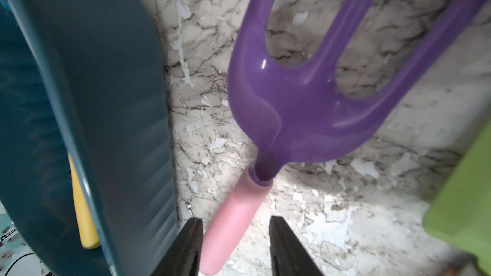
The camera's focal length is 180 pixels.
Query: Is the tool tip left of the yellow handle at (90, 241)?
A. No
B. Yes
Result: A
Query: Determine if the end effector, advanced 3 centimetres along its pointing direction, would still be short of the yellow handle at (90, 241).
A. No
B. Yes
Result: B
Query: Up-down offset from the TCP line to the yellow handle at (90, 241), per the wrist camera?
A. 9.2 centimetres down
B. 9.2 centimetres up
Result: A
